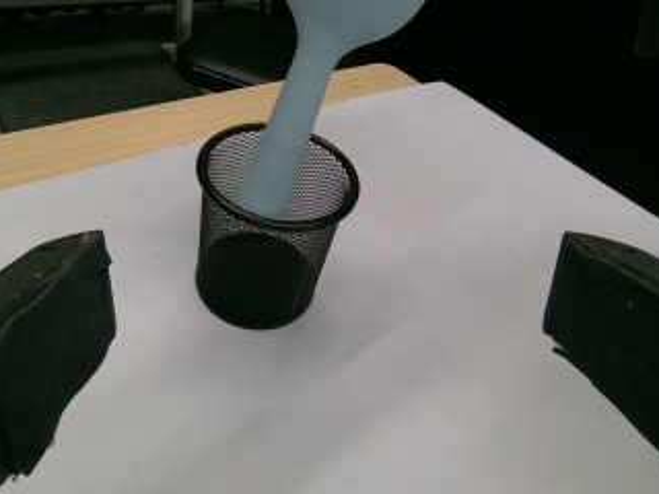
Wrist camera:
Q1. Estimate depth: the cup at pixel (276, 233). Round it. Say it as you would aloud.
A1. Twenty-two centimetres

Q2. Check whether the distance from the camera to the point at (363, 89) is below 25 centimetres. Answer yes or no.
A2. No

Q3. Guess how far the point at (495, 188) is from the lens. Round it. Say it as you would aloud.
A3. Forty-seven centimetres

